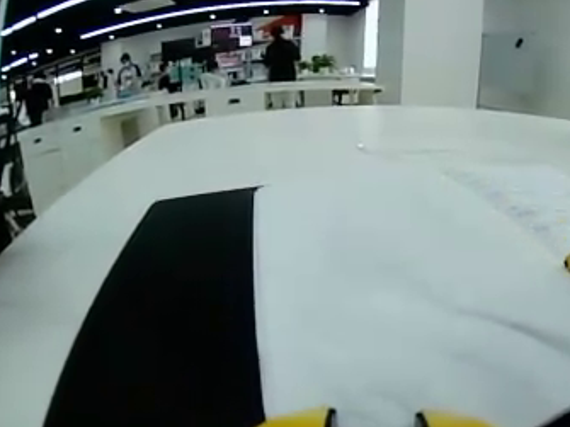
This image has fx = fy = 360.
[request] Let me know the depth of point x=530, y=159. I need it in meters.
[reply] 0.438 meters
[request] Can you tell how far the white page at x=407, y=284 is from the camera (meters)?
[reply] 0.181 meters
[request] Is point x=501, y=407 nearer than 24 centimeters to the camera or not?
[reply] Yes
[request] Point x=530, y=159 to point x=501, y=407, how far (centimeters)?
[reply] 46.8 centimeters
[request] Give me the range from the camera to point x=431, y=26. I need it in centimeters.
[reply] 239.1 centimeters
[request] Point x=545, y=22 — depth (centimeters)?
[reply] 224.0 centimeters
